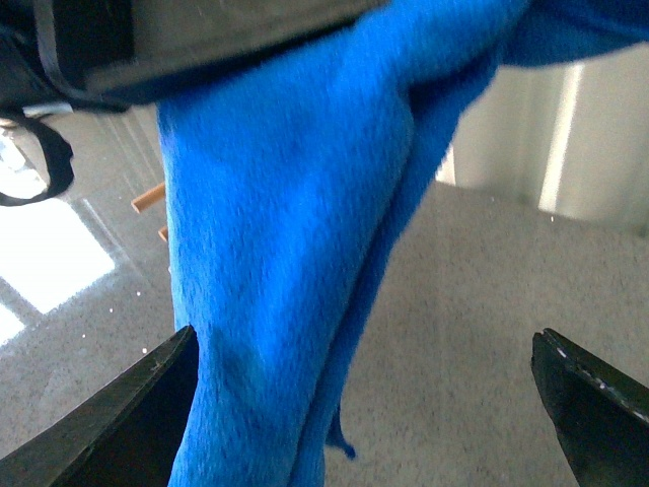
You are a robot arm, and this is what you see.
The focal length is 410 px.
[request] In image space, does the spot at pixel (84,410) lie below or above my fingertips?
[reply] below
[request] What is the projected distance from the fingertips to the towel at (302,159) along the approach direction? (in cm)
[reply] 2.1 cm
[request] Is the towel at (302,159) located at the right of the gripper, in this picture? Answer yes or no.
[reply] no
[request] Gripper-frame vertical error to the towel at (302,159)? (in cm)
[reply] up 3.9 cm
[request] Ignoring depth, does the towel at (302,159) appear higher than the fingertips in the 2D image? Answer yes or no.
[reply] yes
